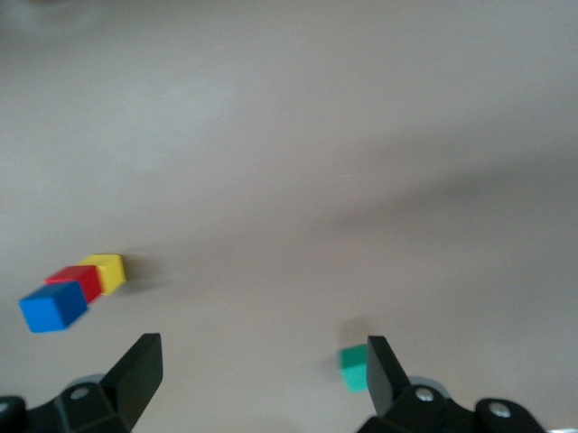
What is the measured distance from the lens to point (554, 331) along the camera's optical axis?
0.557 m

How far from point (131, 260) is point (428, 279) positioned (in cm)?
48.0

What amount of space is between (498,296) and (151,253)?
1.831 feet

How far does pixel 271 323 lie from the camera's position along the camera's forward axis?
1.937 ft

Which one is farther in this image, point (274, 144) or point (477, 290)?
point (477, 290)

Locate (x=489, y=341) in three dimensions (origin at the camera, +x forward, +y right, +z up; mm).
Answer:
(571, 328, -204)

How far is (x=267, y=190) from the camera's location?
0.523 m

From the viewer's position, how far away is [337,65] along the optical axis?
0.464 meters

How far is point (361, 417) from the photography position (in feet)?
2.089

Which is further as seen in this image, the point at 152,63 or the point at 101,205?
the point at 101,205

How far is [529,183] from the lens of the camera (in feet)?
1.613

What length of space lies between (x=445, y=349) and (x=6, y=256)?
0.758 meters

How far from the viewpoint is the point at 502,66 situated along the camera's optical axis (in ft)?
1.477

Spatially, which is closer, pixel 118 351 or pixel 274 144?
pixel 274 144

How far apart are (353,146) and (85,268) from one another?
426mm

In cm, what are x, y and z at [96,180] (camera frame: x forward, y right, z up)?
(53.7, -30.2, 5.7)

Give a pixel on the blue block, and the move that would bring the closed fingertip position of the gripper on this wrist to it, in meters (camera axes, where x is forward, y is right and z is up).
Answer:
[52,308], offset (0.263, -0.283, -0.053)

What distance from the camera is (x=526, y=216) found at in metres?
0.506
